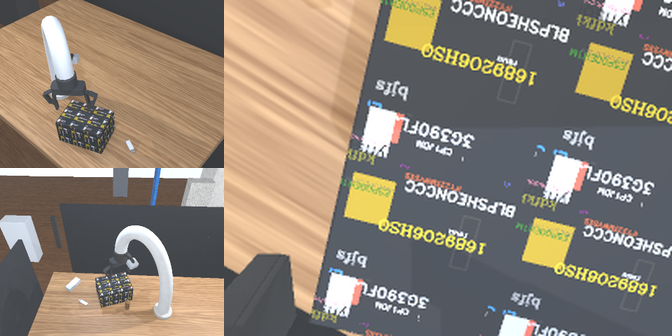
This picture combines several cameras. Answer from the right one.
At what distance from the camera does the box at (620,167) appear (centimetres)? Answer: About 18.3 cm.
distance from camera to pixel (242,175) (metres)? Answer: About 0.301 m.
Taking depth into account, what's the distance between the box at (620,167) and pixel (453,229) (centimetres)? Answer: About 4.9 cm.
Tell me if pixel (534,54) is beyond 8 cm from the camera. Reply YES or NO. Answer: YES.
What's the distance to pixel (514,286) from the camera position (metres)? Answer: About 0.198 m.
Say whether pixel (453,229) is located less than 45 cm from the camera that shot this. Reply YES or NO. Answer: YES.
